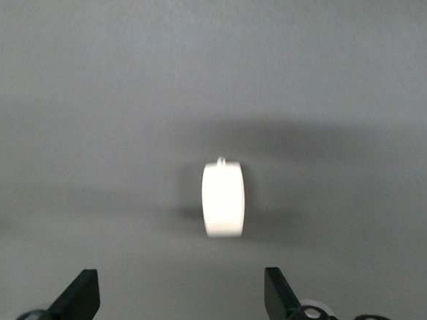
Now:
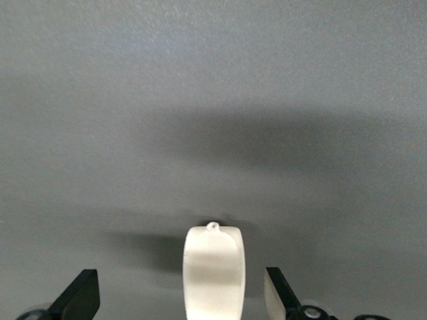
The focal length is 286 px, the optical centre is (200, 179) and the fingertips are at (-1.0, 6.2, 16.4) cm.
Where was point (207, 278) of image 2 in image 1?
[219, 201]
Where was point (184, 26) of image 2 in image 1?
[187, 29]
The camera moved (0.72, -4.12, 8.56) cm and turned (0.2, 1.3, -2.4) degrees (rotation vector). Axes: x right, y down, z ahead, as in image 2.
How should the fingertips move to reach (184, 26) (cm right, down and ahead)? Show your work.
In image 1: (187, 29)
Lens distortion: small
With the camera's turn undone = (187, 29) rotated by (-0.2, -1.3, 2.4) degrees = (187, 30)
Disparity in y = 30 − 26 = 4 px, too small to triangulate
Depth ≈ 14.9 cm
Right of the camera = (x − centre x) × depth ÷ focal length = (184 − 200) × 14.9 ÷ 286 = -0.8 cm
Down from the camera = (y − centre y) × depth ÷ focal length = (26 − 179) × 14.9 ÷ 286 = -8.0 cm
Offset = (right, down, depth) − fingertips = (-0.8, -8.0, 14.9) − (-1.0, 6.2, 16.4) = (0.2, -14.2, -1.5) cm
Would closing now pinch that exact spot? no
